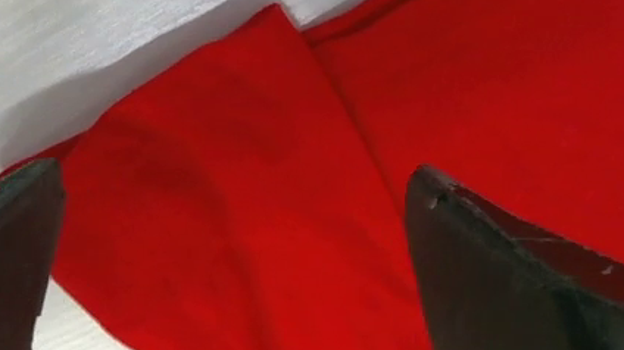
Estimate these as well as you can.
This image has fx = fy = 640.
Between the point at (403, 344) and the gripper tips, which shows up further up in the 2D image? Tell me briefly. In the 2D image, the gripper tips appear further up.
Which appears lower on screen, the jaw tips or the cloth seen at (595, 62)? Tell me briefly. In the image, the jaw tips appear lower than the cloth seen at (595, 62).
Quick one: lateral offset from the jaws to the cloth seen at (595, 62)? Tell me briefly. Approximately 4.4 inches right.
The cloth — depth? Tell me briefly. Somewhere near 7.5 inches.
